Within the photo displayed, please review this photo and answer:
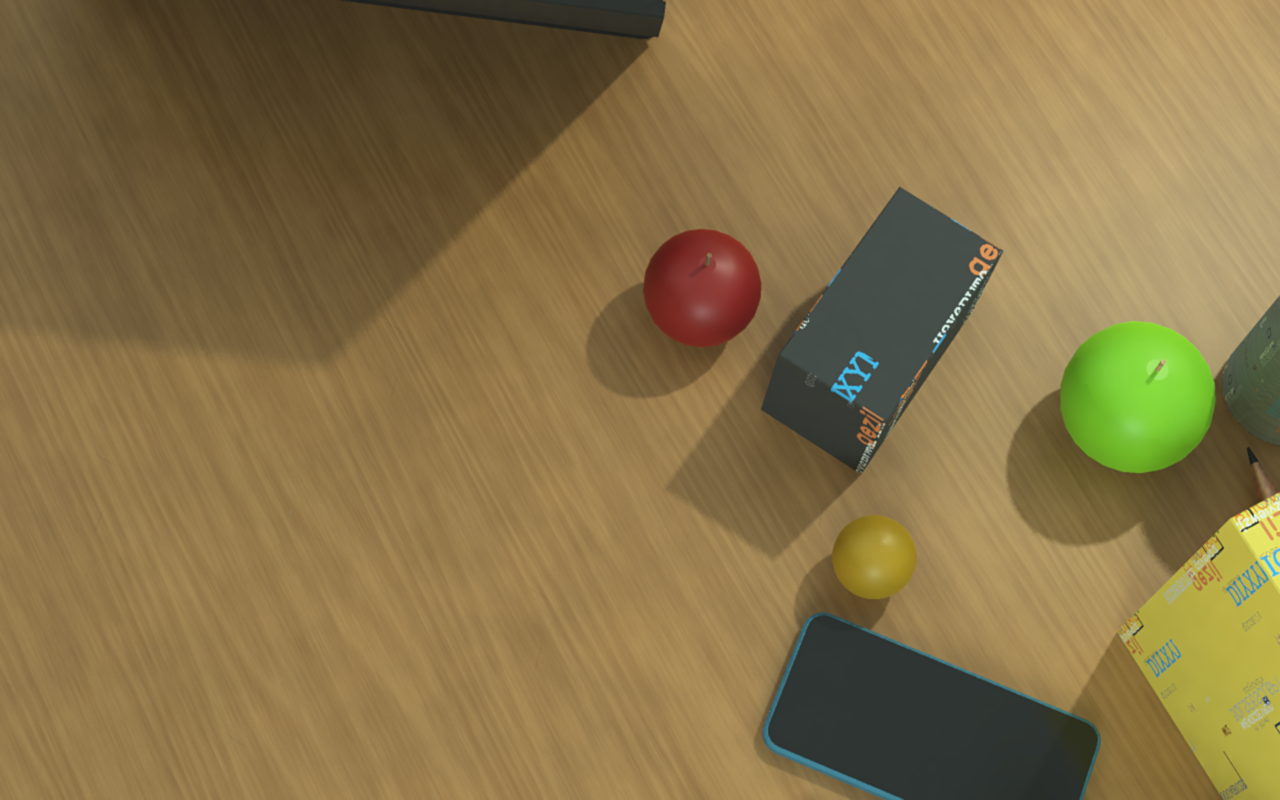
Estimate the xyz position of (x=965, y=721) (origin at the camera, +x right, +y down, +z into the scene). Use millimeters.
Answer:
(164, 162, 1048)

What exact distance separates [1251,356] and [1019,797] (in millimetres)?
262

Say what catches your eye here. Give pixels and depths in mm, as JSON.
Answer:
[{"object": "phone", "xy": [920, 723], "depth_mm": 1046}]

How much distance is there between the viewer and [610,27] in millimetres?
1142

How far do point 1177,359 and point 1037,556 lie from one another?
4.94 inches

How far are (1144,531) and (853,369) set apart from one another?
190mm

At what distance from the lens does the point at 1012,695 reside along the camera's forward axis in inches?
41.51

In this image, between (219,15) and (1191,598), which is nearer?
(1191,598)

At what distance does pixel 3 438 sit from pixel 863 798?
18.79 inches

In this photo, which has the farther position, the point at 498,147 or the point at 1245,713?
the point at 498,147

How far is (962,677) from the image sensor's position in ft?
3.465

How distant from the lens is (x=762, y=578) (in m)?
1.078

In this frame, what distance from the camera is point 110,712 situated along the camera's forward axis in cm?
102.9

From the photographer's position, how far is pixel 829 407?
105.9cm

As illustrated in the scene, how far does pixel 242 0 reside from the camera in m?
1.189

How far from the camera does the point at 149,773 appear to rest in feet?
3.342

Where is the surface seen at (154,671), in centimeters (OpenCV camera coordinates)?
(-24.2, 13.5, 103.8)

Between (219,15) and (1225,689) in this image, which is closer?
(1225,689)
